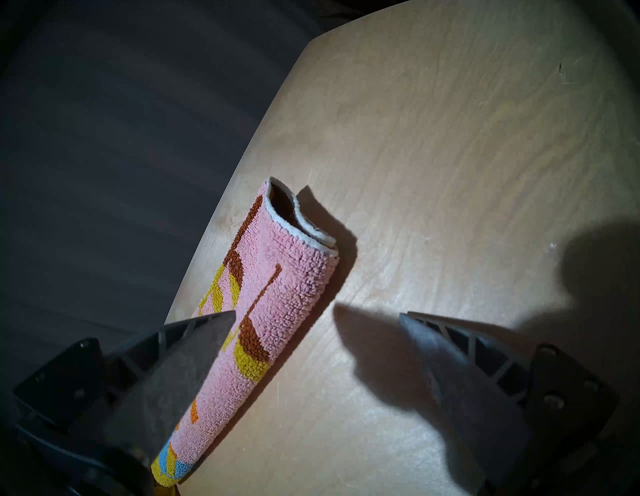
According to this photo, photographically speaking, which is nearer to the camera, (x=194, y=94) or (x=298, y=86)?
(x=298, y=86)

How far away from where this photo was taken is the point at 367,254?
156 millimetres

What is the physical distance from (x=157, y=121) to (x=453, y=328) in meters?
0.945

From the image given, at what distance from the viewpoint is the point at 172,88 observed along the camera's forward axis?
0.685 m

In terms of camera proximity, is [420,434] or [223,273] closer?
[420,434]

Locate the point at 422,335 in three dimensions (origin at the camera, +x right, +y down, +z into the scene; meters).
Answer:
(0.041, 0.035, 0.091)

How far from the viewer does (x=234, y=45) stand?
2.320 ft

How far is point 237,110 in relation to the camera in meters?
0.811

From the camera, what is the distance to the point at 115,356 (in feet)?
0.186

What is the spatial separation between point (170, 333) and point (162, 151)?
0.897m

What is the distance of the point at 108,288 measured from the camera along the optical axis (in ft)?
2.772

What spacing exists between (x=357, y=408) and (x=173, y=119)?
3.050 ft

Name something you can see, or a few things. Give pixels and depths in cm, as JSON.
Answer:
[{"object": "table", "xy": [450, 173], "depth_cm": 13.1}]

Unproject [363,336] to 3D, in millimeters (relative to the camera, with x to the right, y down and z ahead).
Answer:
(26, 49, 130)

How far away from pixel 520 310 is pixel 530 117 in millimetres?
99

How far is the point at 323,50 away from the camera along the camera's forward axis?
0.323 meters

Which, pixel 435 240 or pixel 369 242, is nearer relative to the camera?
pixel 435 240

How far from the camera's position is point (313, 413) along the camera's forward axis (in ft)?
0.432
